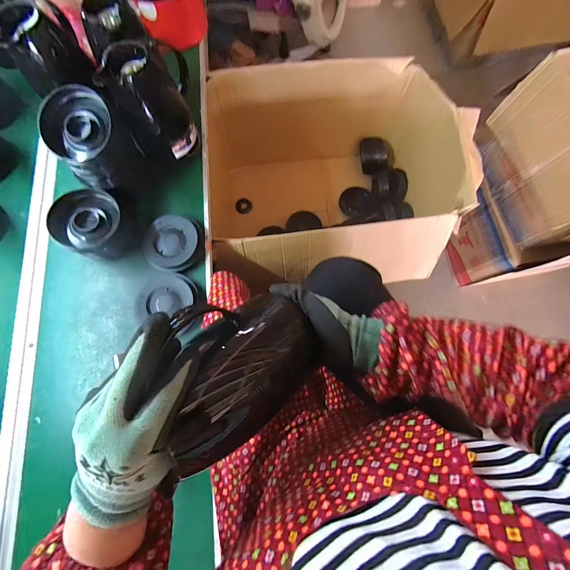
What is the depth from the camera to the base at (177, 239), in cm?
56.3
